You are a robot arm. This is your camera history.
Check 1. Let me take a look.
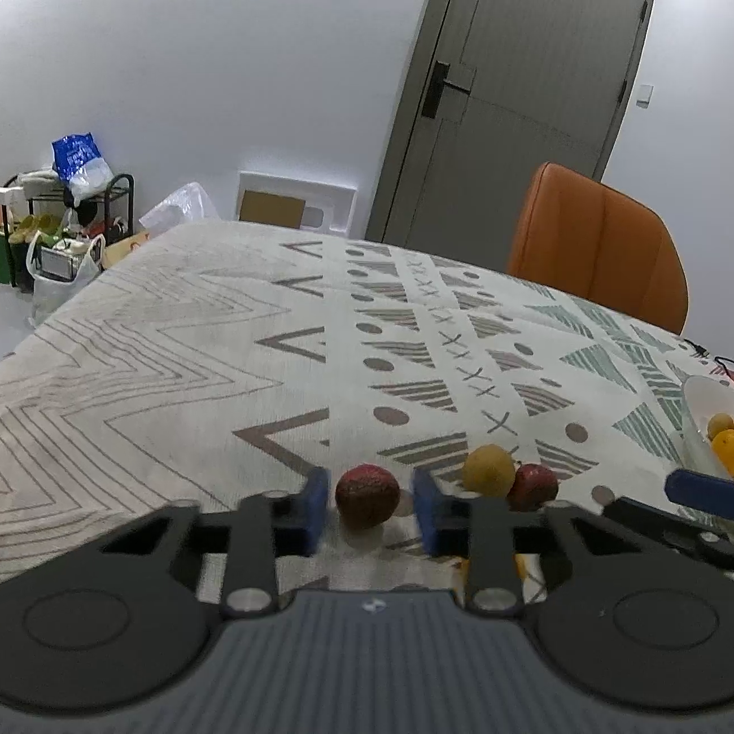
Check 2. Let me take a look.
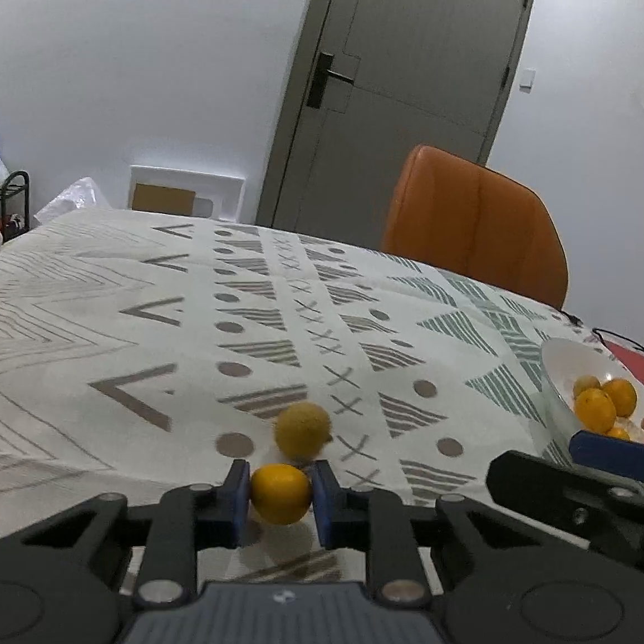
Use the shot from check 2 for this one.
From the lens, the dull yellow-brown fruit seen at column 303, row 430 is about 18.6 centimeters away.
